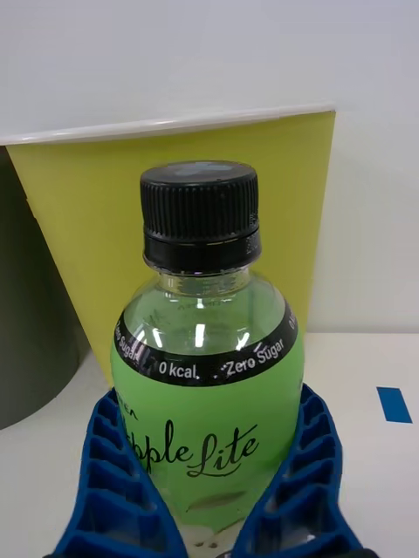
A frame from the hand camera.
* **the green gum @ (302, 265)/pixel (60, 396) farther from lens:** not found
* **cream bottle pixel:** not in the image
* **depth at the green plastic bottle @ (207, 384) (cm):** 9.0
